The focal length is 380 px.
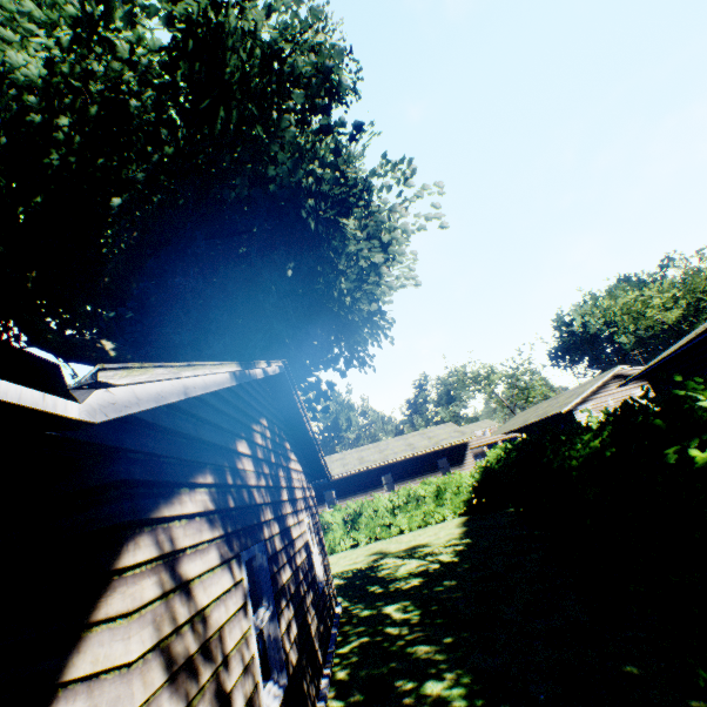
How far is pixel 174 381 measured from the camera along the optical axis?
2264 millimetres

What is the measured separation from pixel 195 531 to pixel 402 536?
1990 centimetres

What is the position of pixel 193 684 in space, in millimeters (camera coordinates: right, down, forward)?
(-1102, 2267, 2571)

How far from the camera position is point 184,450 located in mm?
3386

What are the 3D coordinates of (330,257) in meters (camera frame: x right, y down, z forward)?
(-0.72, -2.96, 11.60)

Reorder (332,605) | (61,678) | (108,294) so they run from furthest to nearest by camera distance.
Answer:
(108,294), (332,605), (61,678)

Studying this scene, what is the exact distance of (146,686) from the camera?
2107mm

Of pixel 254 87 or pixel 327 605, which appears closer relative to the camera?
pixel 254 87

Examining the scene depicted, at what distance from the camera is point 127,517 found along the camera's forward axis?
7.64ft

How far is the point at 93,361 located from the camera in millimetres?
14965

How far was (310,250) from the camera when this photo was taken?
1195 centimetres

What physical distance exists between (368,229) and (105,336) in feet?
43.3

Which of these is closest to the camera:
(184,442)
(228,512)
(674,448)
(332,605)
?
(674,448)

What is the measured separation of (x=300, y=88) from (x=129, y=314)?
7731mm

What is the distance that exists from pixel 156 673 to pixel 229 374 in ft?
7.08

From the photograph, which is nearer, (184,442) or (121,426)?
(121,426)

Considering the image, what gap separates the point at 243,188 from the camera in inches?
335

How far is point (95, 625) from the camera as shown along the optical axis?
211 centimetres

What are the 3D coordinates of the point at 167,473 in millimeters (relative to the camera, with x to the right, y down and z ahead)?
(-1474, 951, 2960)

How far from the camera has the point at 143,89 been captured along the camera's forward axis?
10013 millimetres

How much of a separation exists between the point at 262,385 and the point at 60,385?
6.70 m

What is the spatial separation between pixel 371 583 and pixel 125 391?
13351mm

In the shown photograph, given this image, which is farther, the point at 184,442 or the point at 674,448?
the point at 184,442
